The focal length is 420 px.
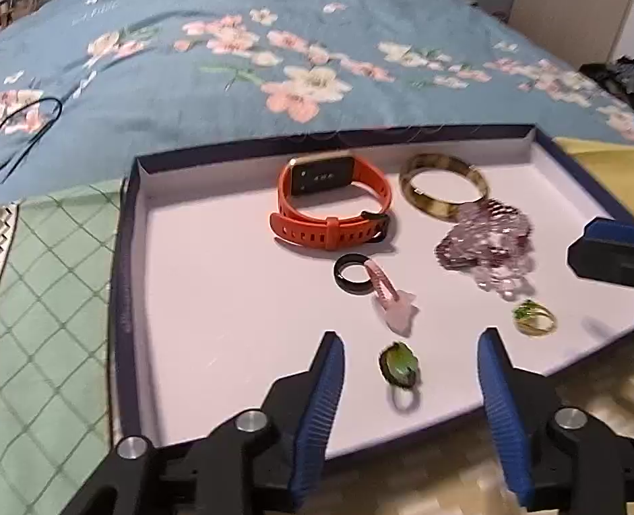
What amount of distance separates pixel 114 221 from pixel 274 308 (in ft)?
0.398

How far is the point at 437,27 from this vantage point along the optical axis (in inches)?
35.82

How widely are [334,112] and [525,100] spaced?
378 mm

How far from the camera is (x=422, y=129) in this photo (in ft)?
0.893

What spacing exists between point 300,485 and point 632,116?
0.939 meters

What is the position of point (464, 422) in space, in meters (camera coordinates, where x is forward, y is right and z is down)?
(0.143, 0.054, 0.064)

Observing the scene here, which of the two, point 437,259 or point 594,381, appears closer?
point 594,381

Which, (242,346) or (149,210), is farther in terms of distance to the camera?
(149,210)

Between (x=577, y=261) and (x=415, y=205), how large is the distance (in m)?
0.121

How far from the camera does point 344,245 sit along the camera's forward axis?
0.223m

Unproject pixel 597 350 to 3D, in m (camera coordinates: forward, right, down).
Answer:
(0.148, 0.119, 0.043)

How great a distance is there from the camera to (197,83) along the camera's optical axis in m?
0.464

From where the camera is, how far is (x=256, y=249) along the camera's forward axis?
22.5 centimetres

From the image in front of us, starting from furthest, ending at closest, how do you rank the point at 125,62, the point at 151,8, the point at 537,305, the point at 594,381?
the point at 151,8 → the point at 125,62 → the point at 537,305 → the point at 594,381

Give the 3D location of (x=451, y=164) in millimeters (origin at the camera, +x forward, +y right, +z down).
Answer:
(284, 96, -68)

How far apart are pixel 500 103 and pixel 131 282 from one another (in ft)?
1.991

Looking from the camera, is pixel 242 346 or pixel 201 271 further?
pixel 201 271

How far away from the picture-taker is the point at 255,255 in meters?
0.221

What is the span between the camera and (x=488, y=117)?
530 mm

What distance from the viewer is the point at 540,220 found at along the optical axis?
9.96 inches

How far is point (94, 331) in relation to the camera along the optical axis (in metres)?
0.183

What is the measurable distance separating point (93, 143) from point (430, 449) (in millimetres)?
424

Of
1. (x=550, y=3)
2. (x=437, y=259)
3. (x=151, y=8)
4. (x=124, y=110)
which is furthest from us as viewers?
(x=550, y=3)
